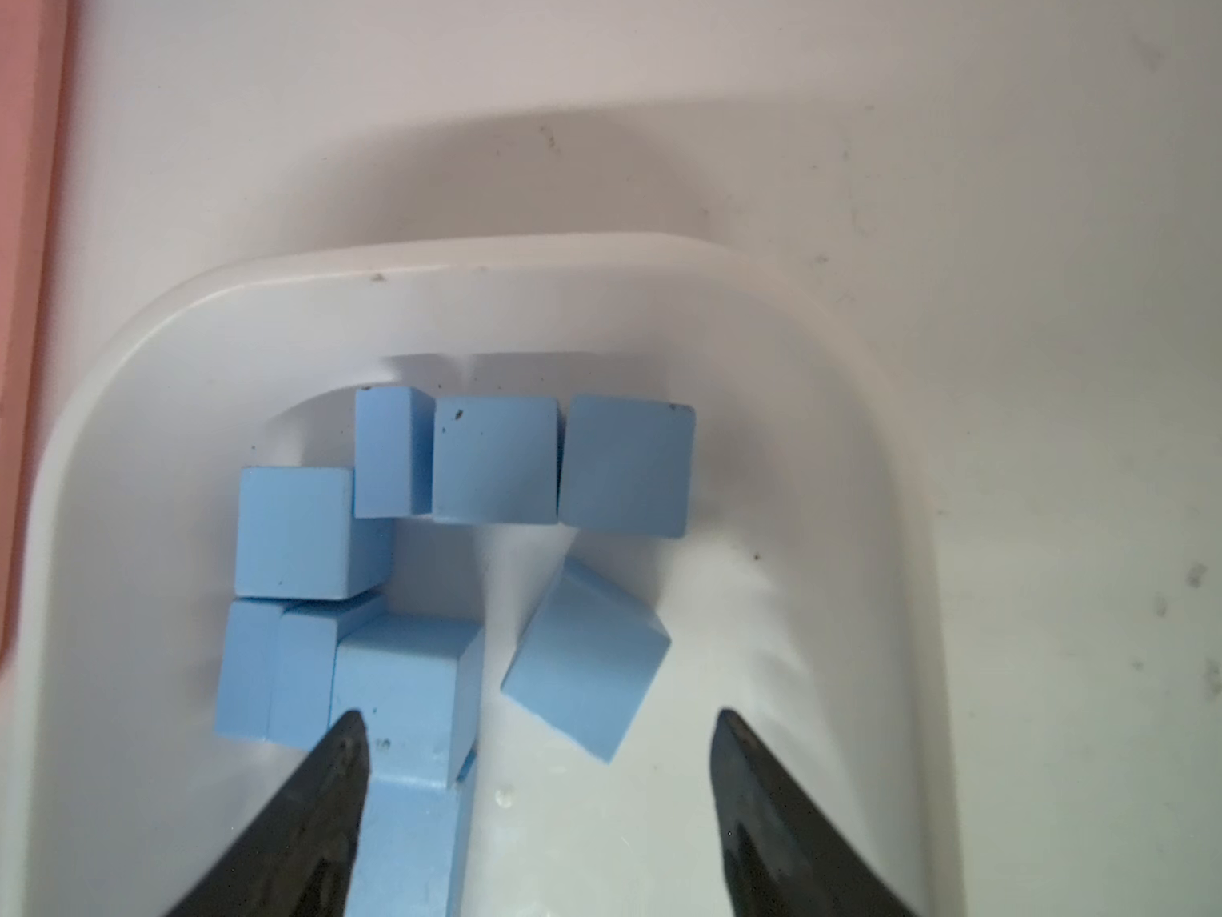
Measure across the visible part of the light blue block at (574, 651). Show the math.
Physical size ≈ 3.0 cm
Endpoints: (528, 624), (644, 693)
Size in pixels = √((644 − 528)² + (693 − 624)²) = 135 px
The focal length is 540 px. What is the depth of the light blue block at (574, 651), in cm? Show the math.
Depth = focal length × physical size ÷ size in pixels = 540 × 3.0 ÷ 135 = 12.0 cm
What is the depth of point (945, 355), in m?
0.152
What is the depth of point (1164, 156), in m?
0.151
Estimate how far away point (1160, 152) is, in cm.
15.1
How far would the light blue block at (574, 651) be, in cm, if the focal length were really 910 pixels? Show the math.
Depth = focal length × physical size ÷ size in pixels = 910 × 3.0 ÷ 135 = 20.2 cm
